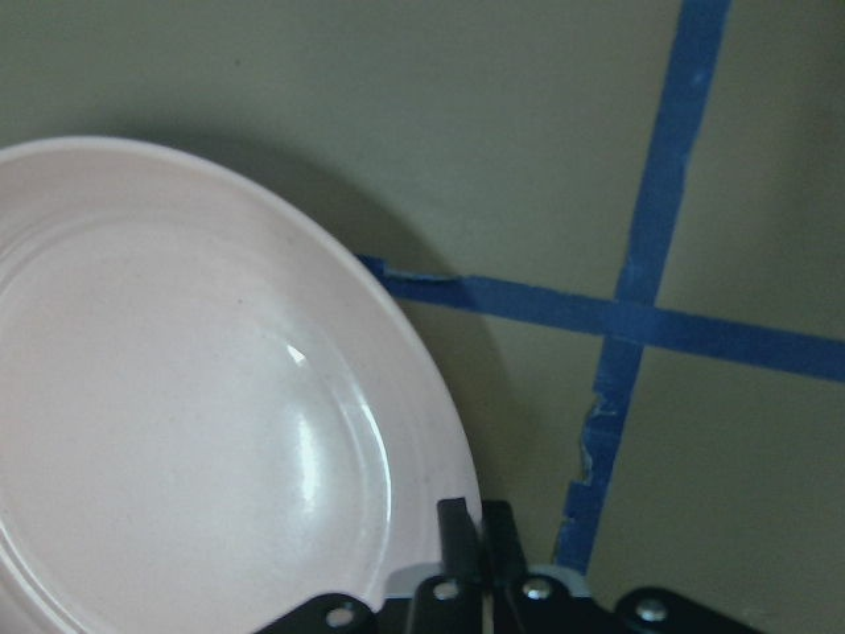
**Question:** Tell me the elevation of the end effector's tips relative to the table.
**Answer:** 1.6 centimetres

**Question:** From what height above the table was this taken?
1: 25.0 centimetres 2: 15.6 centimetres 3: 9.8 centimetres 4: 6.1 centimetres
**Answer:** 2: 15.6 centimetres

